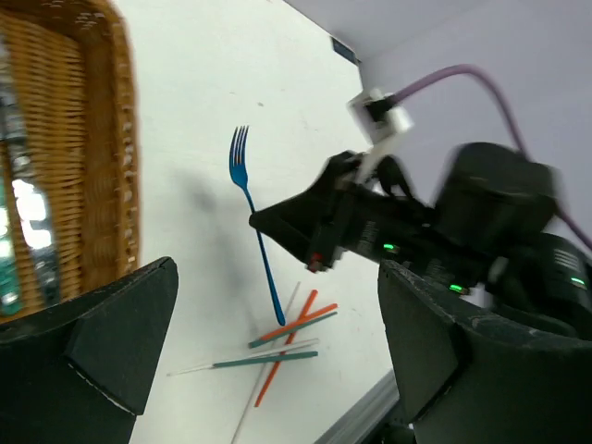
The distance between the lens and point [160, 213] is 14.5 inches.
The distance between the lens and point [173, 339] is 14.0 inches.
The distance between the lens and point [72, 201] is 11.7 inches.
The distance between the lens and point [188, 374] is 14.2 inches.
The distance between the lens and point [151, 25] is 15.7 inches.
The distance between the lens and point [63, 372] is 3.0 inches.
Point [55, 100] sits 11.8 inches from the camera.
